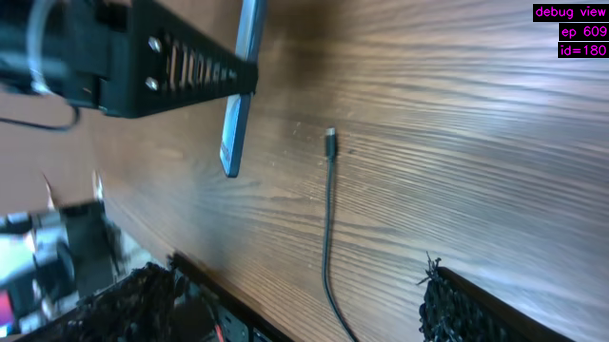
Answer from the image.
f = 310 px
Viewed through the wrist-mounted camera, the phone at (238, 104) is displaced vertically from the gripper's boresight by 2 cm up.
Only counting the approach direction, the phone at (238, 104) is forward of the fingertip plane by 14 cm.
